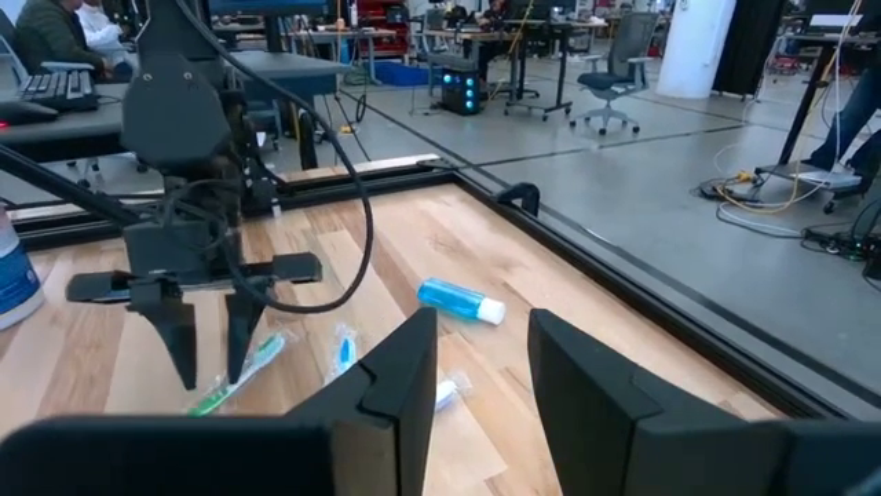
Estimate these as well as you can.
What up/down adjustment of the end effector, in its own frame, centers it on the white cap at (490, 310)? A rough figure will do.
Shift 16 centimetres down.
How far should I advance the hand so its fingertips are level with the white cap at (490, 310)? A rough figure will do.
Close to 30 centimetres.
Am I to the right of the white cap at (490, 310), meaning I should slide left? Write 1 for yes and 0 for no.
0
